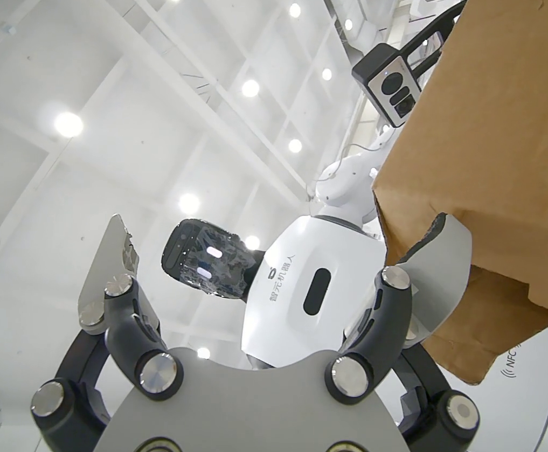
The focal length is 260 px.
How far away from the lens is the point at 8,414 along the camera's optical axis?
117.90 inches

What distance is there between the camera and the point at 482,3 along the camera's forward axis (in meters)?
0.110

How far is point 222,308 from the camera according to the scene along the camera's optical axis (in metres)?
4.221

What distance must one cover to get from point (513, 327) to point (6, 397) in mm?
4877

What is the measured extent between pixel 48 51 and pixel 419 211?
12.755ft

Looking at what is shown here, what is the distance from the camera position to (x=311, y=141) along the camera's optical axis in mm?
4654

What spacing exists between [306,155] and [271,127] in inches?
35.16

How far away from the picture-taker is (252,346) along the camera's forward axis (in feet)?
1.402

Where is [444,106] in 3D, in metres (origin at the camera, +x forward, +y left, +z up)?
(0.110, -0.074, 0.052)

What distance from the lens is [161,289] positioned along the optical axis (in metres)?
3.703

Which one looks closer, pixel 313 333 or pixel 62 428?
pixel 62 428

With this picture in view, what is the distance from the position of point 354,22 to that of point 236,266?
575.0 cm

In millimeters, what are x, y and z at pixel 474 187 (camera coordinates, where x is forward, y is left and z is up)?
(93, -72, 13)

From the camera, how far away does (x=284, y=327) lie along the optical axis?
0.389 m

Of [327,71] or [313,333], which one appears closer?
[313,333]

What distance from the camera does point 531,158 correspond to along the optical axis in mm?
83

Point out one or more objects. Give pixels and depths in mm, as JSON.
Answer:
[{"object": "carton", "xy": [517, 136], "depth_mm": 88}]
